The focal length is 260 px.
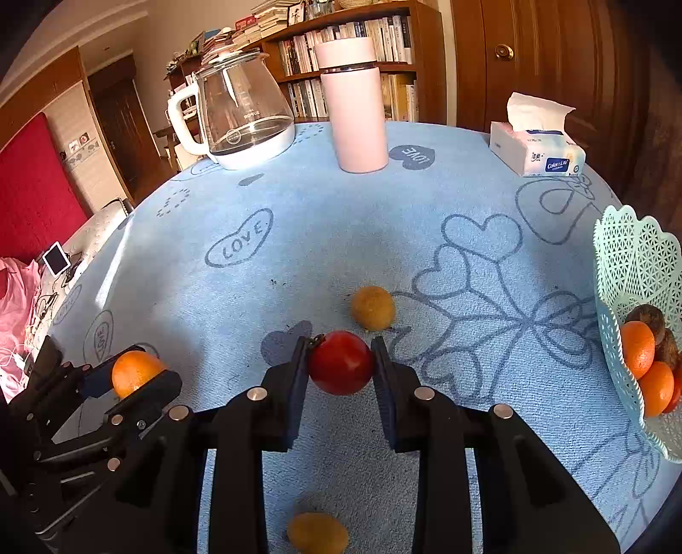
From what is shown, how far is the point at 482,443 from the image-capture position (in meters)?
0.061

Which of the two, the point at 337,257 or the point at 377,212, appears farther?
the point at 377,212

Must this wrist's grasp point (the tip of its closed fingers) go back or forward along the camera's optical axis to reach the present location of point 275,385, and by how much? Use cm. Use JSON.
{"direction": "back", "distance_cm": 4.4}

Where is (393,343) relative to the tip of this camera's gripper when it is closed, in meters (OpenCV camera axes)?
(0.032, 0.002, 0.022)

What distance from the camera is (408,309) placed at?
16.5 cm

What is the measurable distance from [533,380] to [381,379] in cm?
10.4

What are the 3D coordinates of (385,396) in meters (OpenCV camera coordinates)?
(0.016, 0.040, 0.082)

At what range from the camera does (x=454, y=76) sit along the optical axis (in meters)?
0.743

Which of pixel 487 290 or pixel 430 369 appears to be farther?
pixel 487 290

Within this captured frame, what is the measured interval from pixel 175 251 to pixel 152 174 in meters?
4.332

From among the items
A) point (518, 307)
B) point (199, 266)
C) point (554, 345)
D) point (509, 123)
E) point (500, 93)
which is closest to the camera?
point (554, 345)

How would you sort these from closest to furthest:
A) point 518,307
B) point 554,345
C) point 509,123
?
1. point 554,345
2. point 518,307
3. point 509,123

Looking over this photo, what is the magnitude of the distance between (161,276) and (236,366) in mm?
147

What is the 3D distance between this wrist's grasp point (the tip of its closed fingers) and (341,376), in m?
0.025

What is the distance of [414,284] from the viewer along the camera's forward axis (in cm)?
17.6

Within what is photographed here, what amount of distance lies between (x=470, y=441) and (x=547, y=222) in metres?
0.231

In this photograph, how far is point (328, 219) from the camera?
0.776 feet

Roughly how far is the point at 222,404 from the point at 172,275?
15.1 centimetres

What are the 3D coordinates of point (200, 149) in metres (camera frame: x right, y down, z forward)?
(-0.244, -0.231, 0.378)

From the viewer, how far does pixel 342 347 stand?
0.107 metres

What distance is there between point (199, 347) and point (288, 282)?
0.278 feet

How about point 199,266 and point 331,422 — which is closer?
point 331,422

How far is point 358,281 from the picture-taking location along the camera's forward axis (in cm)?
18.6

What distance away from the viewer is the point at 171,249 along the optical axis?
0.820ft

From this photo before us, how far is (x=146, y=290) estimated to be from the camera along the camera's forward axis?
216mm

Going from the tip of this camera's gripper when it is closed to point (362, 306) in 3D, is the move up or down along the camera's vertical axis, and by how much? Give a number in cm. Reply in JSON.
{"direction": "up", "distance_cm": 2.1}

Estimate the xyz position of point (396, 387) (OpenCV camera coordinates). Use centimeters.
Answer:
(2.0, 3.7, 8.3)
